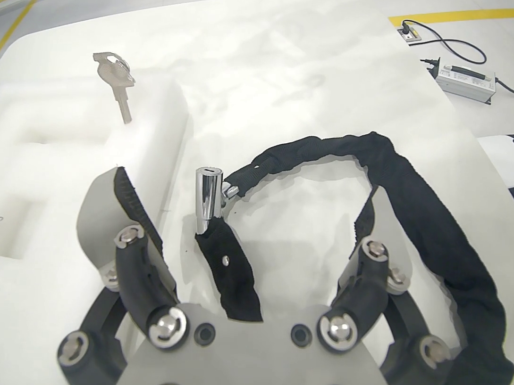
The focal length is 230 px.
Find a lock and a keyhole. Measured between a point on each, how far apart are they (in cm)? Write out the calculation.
Lock: at (208, 194), depth ≈ 15.6 cm
Keyhole: at (208, 170), depth ≈ 15.7 cm
Gap in the image plane ≈ 1.7 cm
Depth gap = 15.7 - 15.6 = 0.1 cm
Straight-line distance = √(gap in the image plane² + depth gap²) = √(1.7² + 0.1²) = 1.7 cm
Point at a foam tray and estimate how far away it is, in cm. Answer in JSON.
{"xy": [22, 121], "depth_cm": 20.5}
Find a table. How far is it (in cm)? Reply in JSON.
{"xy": [295, 64], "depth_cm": 27.0}
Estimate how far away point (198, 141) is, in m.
0.23
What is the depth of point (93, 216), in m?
0.08
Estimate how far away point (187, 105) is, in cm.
24.9
